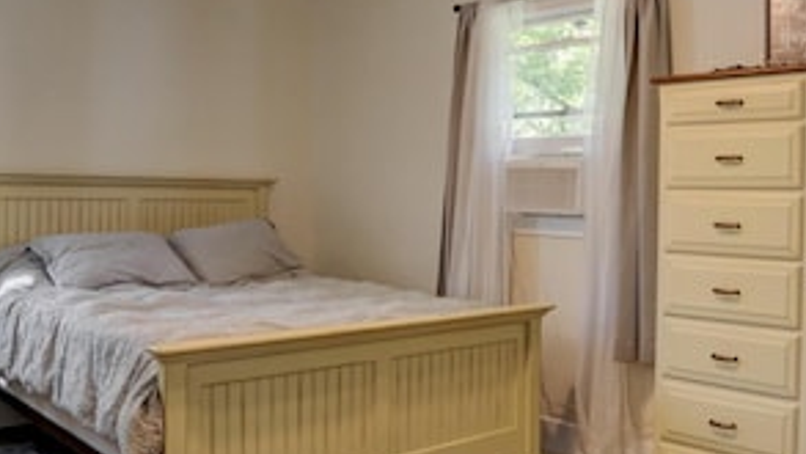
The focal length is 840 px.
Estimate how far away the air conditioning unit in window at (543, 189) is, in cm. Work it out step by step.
Endpoints: (505, 186), (582, 186)
Actual span ≈ 35.6 cm
Span in pixels = 582 − 505 = 77 px
Distance from the camera = focal length × actual span / span in pixels = 840 × 35.6 / 77 = 388.4 cm
